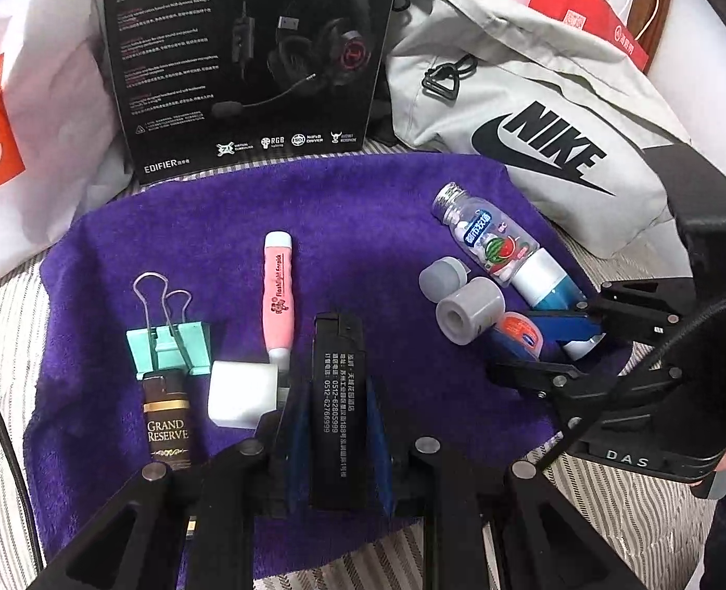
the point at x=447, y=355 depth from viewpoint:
6.9 inches
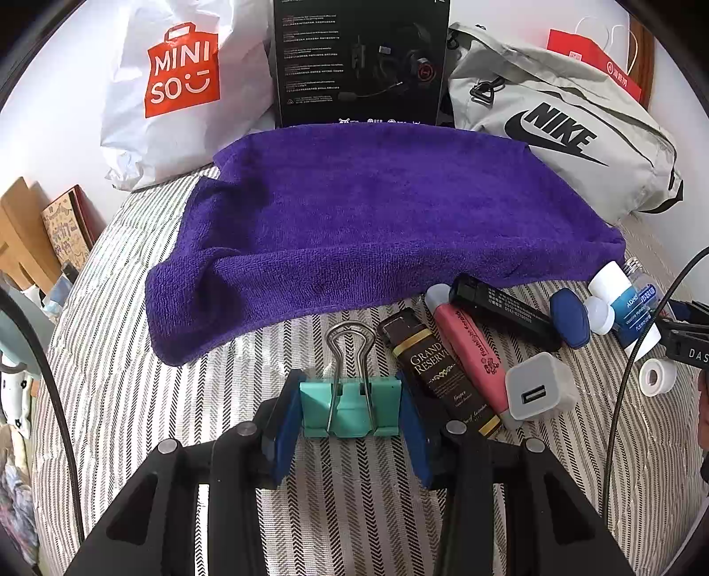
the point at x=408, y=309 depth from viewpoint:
5.5 inches
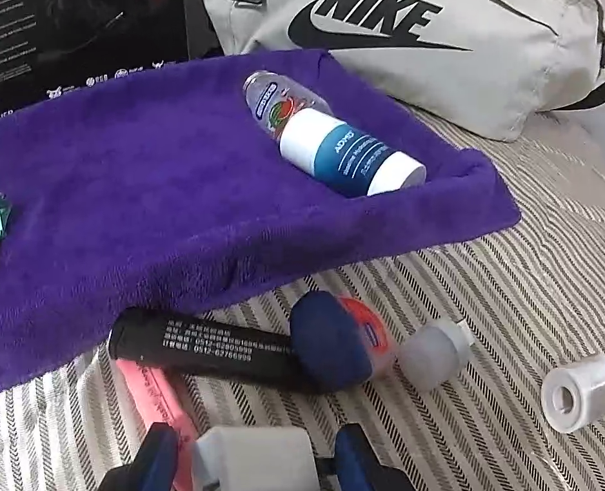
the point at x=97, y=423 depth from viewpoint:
4.8 inches
